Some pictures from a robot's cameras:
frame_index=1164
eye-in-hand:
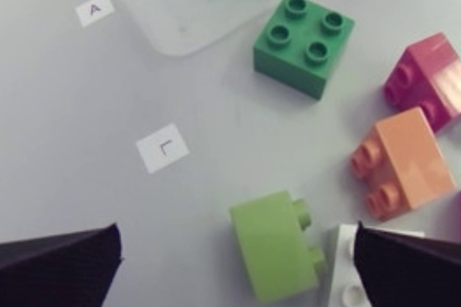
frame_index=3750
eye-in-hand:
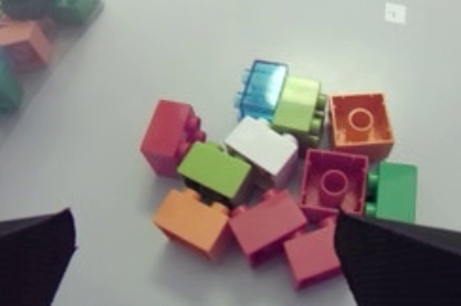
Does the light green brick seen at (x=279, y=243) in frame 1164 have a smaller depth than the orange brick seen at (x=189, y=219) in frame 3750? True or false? True.
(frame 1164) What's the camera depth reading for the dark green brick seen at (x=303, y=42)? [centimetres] About 15.1 cm.
